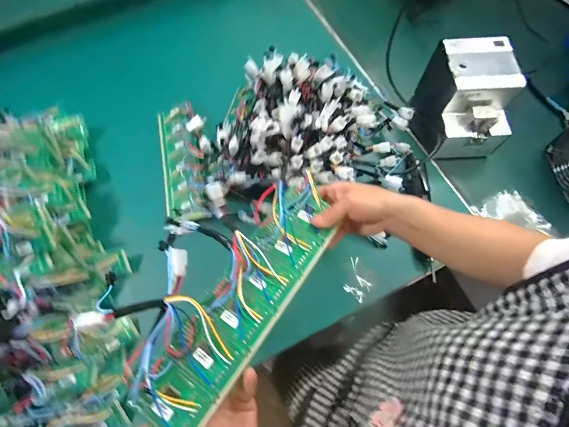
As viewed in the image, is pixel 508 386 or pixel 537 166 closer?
pixel 508 386

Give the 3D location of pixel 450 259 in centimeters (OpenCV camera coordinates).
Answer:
(19.9, 5.6, 36.7)

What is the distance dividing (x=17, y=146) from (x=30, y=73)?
0.792 feet

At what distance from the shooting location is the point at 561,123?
2.227 feet

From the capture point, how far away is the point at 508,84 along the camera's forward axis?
0.545m

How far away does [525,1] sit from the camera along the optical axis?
0.799m

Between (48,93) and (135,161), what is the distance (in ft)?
0.737

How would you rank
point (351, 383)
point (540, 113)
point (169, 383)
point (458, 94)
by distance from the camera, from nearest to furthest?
1. point (169, 383)
2. point (351, 383)
3. point (458, 94)
4. point (540, 113)

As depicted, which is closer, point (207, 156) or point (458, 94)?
point (458, 94)

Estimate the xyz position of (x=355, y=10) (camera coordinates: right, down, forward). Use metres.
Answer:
(0.215, -0.620, 0.948)

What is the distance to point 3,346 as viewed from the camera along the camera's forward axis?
45.2 centimetres

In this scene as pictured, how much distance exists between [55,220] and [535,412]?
0.686 metres

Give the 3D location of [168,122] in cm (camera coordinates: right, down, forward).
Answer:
(-26.1, -20.3, 69.6)

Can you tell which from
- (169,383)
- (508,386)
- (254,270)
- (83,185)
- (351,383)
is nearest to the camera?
(508,386)

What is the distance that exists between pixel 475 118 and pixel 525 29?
431 millimetres

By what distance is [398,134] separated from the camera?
649 millimetres

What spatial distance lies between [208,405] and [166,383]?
0.045m

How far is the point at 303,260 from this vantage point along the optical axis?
35.8 cm

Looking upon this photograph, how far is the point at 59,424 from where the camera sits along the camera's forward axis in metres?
0.456

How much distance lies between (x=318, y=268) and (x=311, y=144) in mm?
250

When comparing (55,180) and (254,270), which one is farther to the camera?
(55,180)

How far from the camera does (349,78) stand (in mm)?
583

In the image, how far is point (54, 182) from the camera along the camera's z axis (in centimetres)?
57.9
